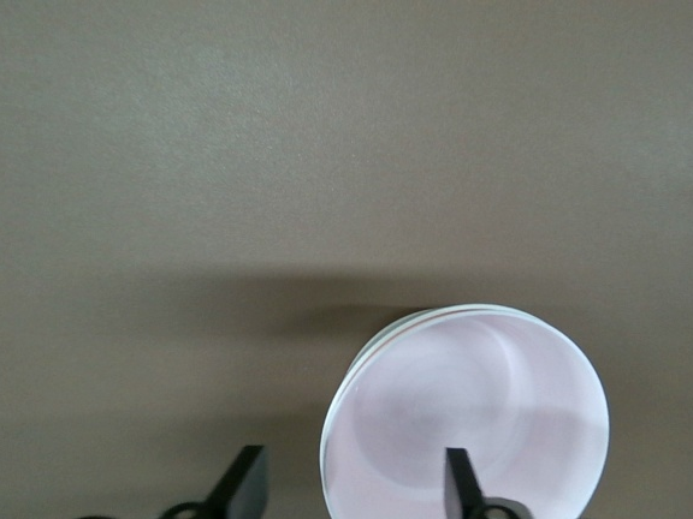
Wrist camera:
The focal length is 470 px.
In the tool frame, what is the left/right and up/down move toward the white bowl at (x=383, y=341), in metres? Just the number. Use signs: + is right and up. (+0.010, +0.039)
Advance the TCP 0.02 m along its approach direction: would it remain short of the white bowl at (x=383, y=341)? Yes.
